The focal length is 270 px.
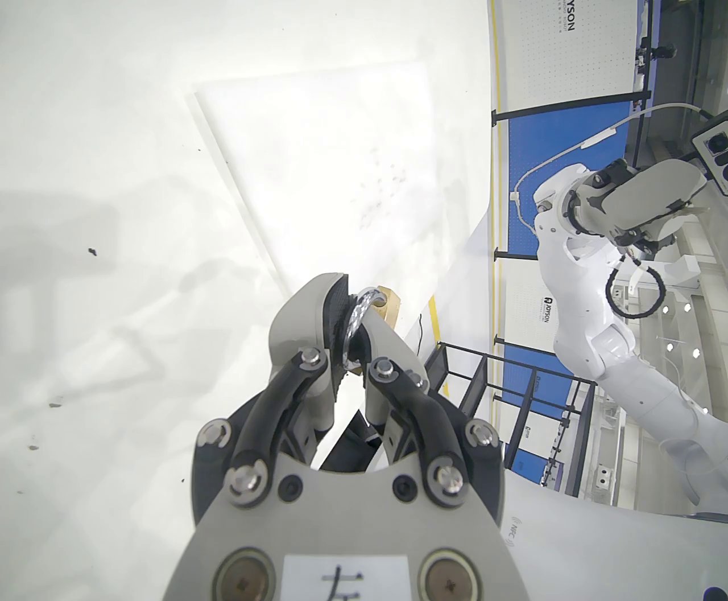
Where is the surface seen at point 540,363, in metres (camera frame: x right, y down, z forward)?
(2.639, 0.894, 3.771)

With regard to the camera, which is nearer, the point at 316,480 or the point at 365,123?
the point at 316,480

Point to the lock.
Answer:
[391, 306]

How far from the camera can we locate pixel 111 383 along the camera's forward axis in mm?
144

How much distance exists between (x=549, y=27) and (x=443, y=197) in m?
2.785

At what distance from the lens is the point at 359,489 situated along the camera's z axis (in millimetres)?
61

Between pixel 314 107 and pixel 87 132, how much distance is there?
0.153m

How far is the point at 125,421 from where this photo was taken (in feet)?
0.502

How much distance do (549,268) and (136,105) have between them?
19.88 inches

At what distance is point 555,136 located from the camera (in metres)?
2.282

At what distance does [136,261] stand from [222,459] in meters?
0.131

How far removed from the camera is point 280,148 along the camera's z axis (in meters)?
0.196

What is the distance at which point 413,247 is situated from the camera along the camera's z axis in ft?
1.280

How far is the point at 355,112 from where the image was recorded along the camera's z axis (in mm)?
244

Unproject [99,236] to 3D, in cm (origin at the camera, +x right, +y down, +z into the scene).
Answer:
(-12.7, -3.2, 12.9)

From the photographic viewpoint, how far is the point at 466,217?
55.6cm

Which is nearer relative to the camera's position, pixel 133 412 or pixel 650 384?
pixel 133 412

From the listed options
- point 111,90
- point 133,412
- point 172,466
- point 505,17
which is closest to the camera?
point 111,90
